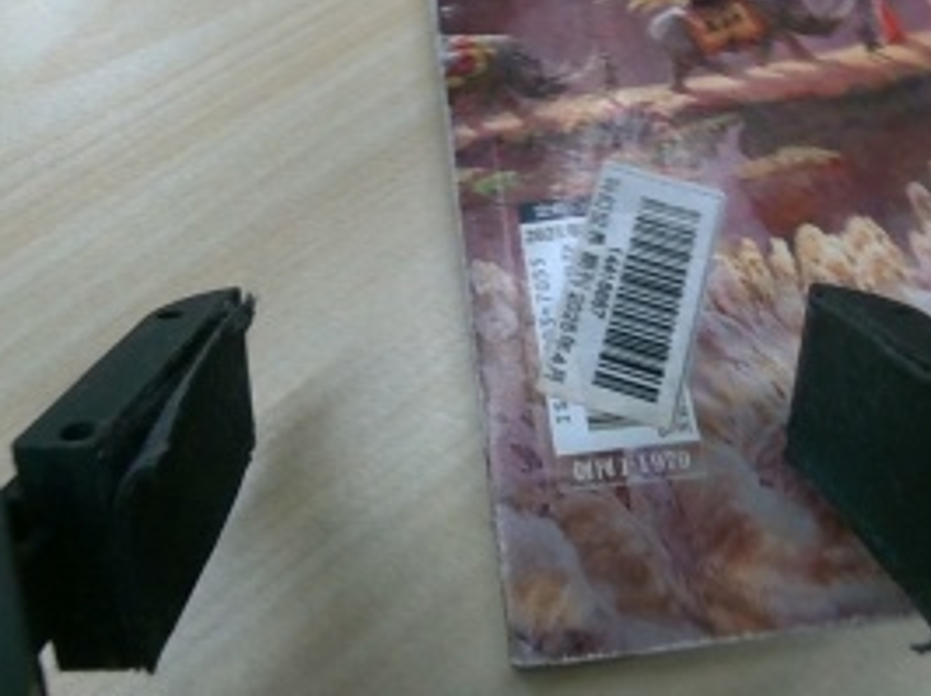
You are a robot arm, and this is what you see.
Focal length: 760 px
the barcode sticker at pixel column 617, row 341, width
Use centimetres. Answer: 2.0 cm
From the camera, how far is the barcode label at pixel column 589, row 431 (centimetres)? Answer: 11.0 cm
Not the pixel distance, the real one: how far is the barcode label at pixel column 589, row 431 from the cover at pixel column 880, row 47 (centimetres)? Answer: 8.5 cm
